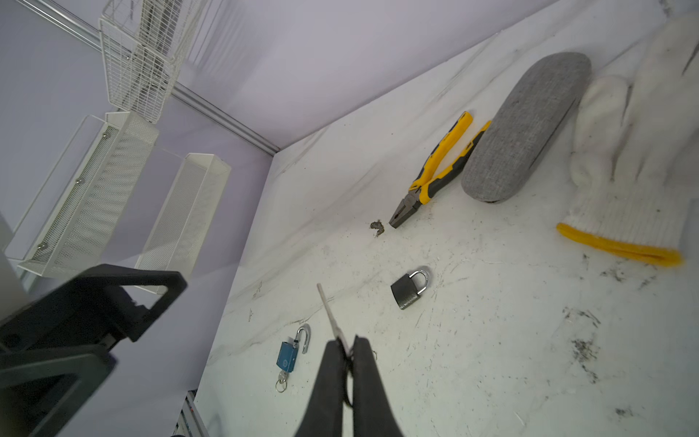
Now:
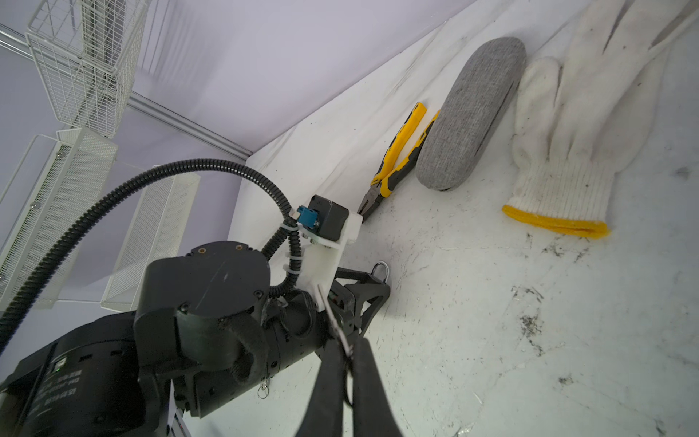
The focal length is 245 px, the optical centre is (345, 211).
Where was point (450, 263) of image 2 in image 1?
[493, 277]
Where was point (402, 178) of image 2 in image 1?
[442, 186]
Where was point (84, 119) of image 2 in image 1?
[130, 104]
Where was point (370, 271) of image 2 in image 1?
[403, 276]
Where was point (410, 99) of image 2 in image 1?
[455, 108]
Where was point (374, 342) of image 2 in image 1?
[404, 349]
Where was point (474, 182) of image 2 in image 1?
[524, 196]
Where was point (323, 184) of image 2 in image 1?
[355, 185]
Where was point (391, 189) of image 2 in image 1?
[430, 196]
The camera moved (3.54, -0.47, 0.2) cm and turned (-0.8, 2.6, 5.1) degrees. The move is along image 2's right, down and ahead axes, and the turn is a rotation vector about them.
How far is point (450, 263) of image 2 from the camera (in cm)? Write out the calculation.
Match in image 1: (493, 277)
Lens distortion: small
Without the rotation = (493, 277) rotated by (0.8, -2.6, -5.1) degrees = (483, 259)
Shift in x = 483 - 450 = 33 px
Pixels from centre = 483 - 345 = 138 px
Depth = (focal length * move right - pixels from centre * move ahead) / shift = (245 * 3.54 - 138 * 0.2) / 33 = (867.3 - 27.6) / 33 = 839.7 / 33 = 25.4 cm
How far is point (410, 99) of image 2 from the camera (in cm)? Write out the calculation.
Match in image 1: (455, 108)
Lens distortion: small, but non-square pixels can throw off triangulation
Depth by eye ~ 36.5 cm
